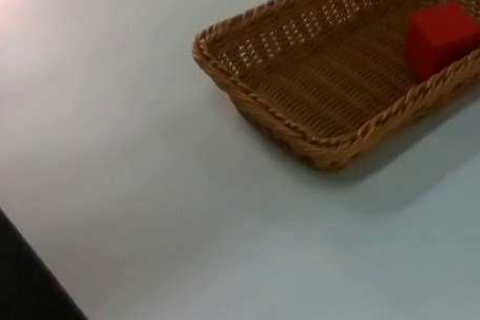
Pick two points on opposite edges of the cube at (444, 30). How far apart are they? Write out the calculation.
True size: about 6.9 cm
Edge pixels: (404, 56), (470, 15)
Size in pixels = sqrt((470 - 404)^2 + (56 - 15)^2) = 78 px
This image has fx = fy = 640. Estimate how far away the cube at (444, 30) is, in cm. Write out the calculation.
Depth = focal length * true size / size in pixels = 640 * 6.9 / 78 = 56.6 cm
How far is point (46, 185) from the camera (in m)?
0.537
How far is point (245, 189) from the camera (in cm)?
53.1
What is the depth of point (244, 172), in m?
0.543
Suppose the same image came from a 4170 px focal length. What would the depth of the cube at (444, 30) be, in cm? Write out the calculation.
Depth = focal length * true size / size in pixels = 4170 * 6.9 / 78 = 368.9 cm
